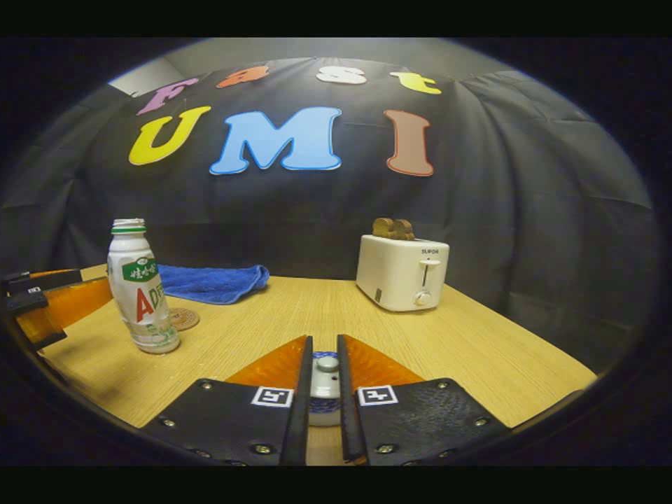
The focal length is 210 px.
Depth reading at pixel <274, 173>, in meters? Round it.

0.51 m.

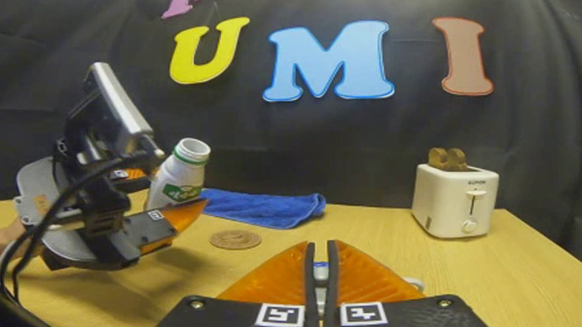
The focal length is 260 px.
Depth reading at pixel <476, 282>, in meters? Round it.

0.25 m.

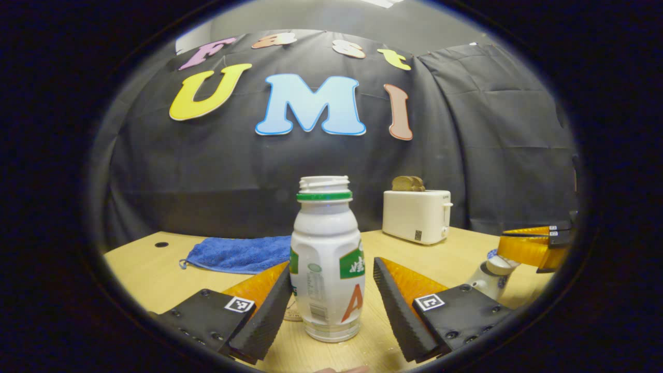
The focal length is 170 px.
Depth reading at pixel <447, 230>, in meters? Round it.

0.42 m.

